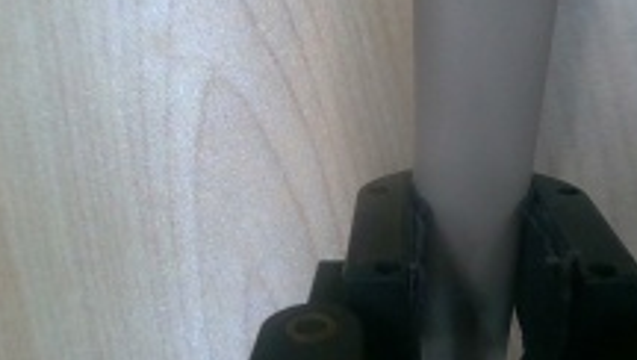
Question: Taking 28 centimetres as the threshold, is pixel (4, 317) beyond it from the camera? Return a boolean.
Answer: False

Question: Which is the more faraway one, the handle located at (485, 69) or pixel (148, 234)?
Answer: Pixel (148, 234).

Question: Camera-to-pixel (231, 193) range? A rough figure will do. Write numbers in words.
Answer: Thirteen centimetres.

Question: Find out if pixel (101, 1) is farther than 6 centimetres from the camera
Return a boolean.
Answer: True

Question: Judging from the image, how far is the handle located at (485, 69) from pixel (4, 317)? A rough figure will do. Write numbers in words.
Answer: Eleven centimetres.

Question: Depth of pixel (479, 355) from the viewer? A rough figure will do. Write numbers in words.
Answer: Nine centimetres.

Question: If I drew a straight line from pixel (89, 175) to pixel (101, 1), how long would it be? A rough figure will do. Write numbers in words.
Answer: Three centimetres.

